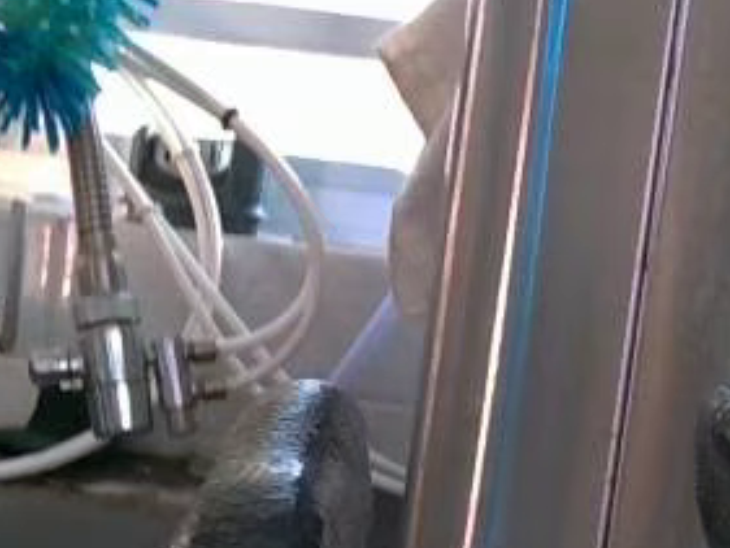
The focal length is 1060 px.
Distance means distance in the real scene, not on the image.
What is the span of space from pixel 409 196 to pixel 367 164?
0.664ft

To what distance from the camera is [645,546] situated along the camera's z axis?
257 mm

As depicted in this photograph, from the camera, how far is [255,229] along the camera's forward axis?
24.24 inches

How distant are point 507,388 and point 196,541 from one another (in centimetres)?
20.7

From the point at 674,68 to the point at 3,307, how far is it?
1.378ft

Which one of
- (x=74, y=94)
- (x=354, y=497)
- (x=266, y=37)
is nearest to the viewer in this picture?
(x=354, y=497)

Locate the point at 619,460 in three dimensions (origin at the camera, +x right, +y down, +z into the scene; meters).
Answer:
(0.065, 0.048, 0.259)

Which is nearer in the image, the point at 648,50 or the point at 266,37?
the point at 648,50

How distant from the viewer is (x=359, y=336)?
560mm

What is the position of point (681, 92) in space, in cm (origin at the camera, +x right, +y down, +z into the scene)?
(7.9, -4.5, 25.9)

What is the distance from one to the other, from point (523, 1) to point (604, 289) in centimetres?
7.9

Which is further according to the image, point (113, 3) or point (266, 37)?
point (266, 37)

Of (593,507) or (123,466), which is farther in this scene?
(123,466)

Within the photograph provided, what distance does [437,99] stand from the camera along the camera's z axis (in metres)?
0.46

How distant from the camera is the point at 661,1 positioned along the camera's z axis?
26.2cm

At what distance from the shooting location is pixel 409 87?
474mm

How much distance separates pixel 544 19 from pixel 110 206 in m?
0.22

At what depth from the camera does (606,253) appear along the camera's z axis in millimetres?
262

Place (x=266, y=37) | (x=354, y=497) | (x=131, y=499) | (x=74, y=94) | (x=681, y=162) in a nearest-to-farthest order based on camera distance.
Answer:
(x=354, y=497) < (x=681, y=162) < (x=74, y=94) < (x=131, y=499) < (x=266, y=37)

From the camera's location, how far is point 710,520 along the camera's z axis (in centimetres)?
9.8

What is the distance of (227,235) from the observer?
0.60 m

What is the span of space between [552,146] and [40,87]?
0.738 feet

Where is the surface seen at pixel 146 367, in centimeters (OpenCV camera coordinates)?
(-8.7, 3.8, 42.2)
